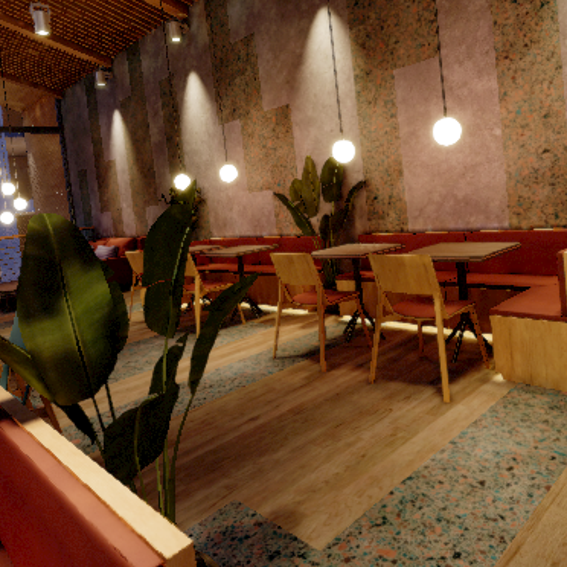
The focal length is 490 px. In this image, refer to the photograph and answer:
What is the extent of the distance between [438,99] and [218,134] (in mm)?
3473

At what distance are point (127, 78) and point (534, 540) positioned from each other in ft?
29.0

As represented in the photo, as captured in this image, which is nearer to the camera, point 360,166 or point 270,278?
point 360,166

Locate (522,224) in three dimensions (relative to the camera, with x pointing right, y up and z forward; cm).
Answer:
(199, 51, 396)

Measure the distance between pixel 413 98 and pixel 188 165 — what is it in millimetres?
4111

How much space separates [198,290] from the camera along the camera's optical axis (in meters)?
4.88

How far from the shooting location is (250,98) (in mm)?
6117

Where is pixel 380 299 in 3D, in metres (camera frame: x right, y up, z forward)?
(0.64, -0.08, 3.21)

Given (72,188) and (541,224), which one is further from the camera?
(72,188)

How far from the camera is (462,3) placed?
3877mm

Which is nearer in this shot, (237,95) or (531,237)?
(531,237)

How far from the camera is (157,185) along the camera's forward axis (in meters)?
8.30

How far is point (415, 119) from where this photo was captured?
4.45 metres

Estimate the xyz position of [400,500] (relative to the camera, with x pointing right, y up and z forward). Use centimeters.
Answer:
(48, -86, 209)

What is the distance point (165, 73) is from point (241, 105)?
2.04 metres

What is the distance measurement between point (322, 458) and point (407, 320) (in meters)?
2.19

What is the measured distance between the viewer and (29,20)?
7667mm

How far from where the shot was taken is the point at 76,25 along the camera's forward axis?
770 cm

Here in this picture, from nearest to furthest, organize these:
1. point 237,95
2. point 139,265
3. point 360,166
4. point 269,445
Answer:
point 269,445 → point 360,166 → point 139,265 → point 237,95

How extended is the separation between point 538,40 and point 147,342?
4405 mm

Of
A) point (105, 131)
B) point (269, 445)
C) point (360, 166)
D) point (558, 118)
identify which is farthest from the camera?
point (105, 131)

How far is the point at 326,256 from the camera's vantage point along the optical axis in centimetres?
404

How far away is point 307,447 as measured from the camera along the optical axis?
2597 mm
